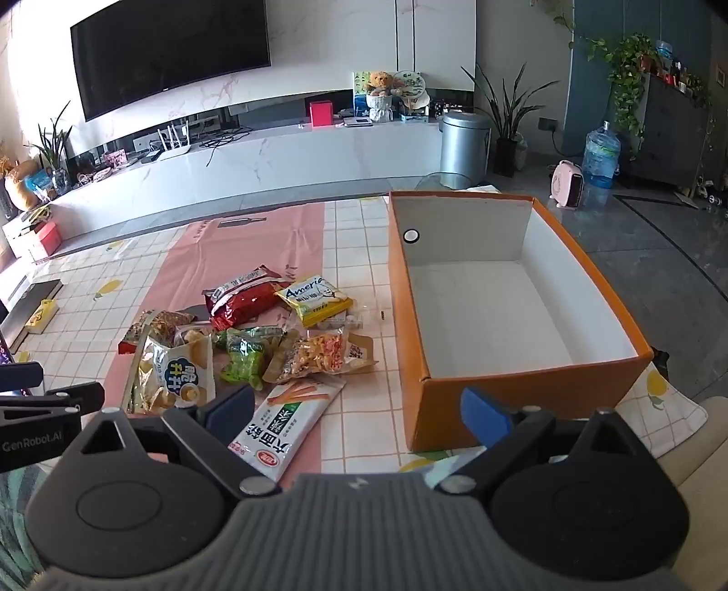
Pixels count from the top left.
Between the spot at pixel column 259, row 121 and the spot at pixel column 246, row 33, the lens is nearest to the spot at pixel column 246, row 33.
Between the spot at pixel column 251, row 53 and the spot at pixel column 331, row 318, the object deeper in the scene is the spot at pixel column 251, row 53.
Of the spot at pixel column 629, row 363 and the spot at pixel column 302, row 228, the one farther from the camera is the spot at pixel column 302, row 228.
A straight line from the spot at pixel column 302, row 228 to the spot at pixel column 331, row 318 would be 0.25 m long.
The photo places the spot at pixel column 468, row 59 at a depth of 1.57 m.
Straight-line distance, the spot at pixel column 629, row 363 to the spot at pixel column 259, row 121: 2.10 m.
